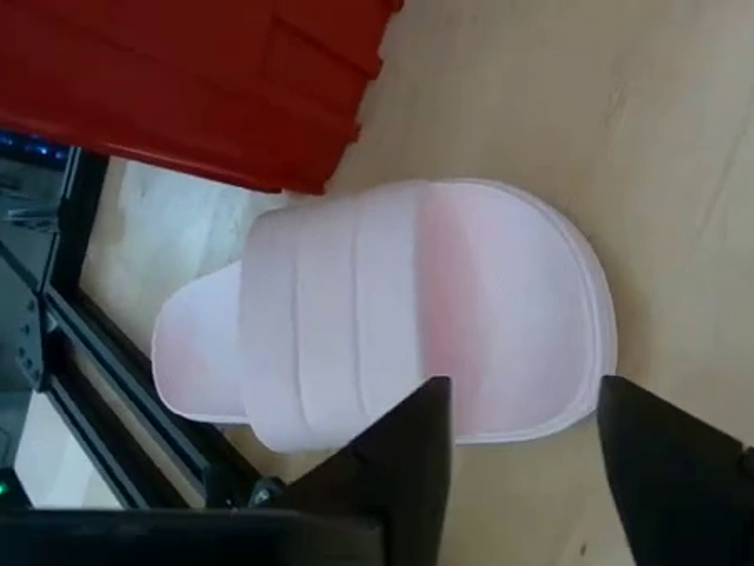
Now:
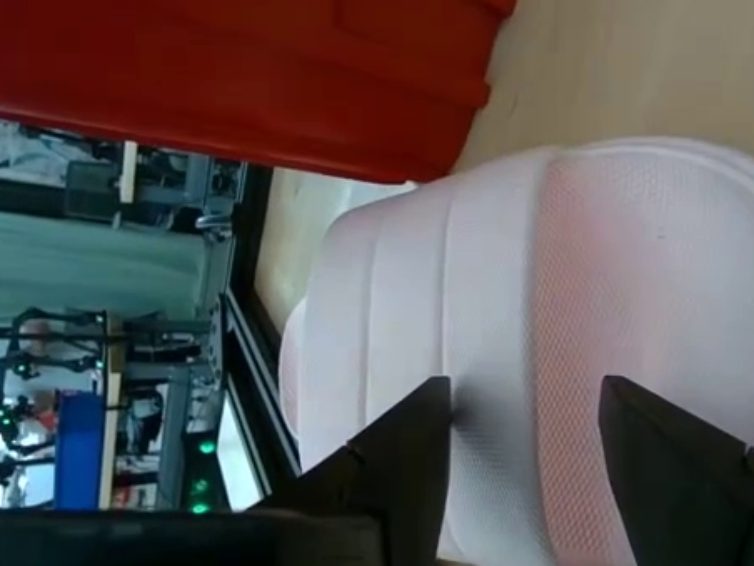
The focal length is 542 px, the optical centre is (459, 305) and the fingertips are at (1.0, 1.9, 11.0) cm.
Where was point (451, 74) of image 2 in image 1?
[331, 114]
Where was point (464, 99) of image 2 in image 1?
[340, 134]
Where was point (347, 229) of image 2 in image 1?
[273, 231]
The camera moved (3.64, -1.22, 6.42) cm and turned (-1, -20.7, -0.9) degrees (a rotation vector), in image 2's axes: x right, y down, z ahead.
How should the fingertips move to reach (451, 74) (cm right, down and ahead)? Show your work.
Match in image 1: (331, 114)
Lens distortion: small
Without the rotation = (331, 114) rotated by (1, 20.7, 0.9) degrees = (532, 106)
Shift in x = 532 - 451 = 81 px
Pixels from centre = 532 - 459 = 73 px
Depth = (focal length * move right - pixels from centre * move ahead) / shift = (542 * 3.64 - 73 * 6.42) / 81 = (1972.88 - 468.66) / 81 = 1504.22 / 81 = 18.6 cm
Right of the camera = (x - centre x) * depth / focal length = (451 - 459) * 18.6 / 542 = -0.3 cm
Down from the camera = (y - centre y) * depth / focal length = (74 - 305) * 18.6 / 542 = -7.9 cm
Offset = (right, down, depth) - fingertips = (-0.3, -7.9, 18.6) - (1.0, 1.9, 11.0) = (-1.3, -9.8, 7.6) cm
Between the fingers? no
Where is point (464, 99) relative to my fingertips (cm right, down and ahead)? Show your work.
Match in image 1: (340, 134)
Lens distortion: small
Without the rotation = (340, 134) rotated by (1, 20.7, 0.9) degrees = (541, 125)
Shift in x = 541 - 464 = 77 px
Pixels from centre = 541 - 459 = 82 px
Depth = (focal length * move right - pixels from centre * move ahead) / shift = (542 * 3.64 - 82 * 6.42) / 77 = (1972.88 - 526.44) / 77 = 1446.44 / 77 = 18.8 cm
Right of the camera = (x - centre x) * depth / focal length = (464 - 459) * 18.8 / 542 = 0.2 cm
Down from the camera = (y - centre y) * depth / focal length = (99 - 305) * 18.8 / 542 = -7.1 cm
Offset = (right, down, depth) - fingertips = (0.2, -7.1, 18.8) - (1.0, 1.9, 11.0) = (-0.8, -9.0, 7.8) cm
Between the fingers? no
